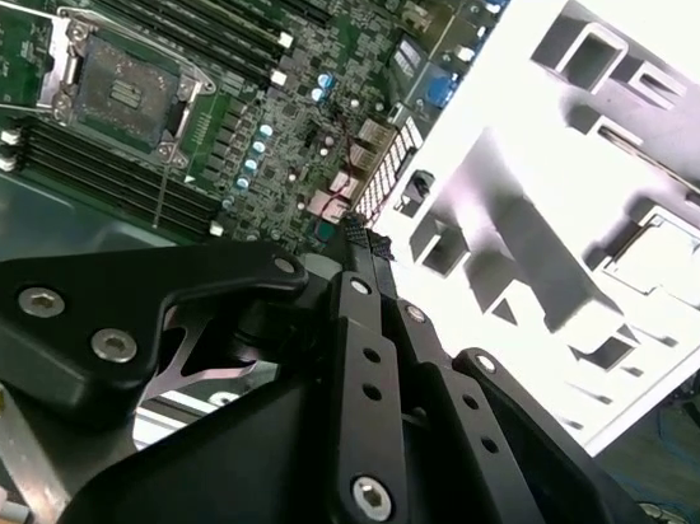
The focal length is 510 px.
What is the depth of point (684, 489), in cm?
176.0
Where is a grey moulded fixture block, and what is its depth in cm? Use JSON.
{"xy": [581, 51], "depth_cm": 30.3}
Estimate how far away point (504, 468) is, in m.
0.079
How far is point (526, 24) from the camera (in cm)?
16.7
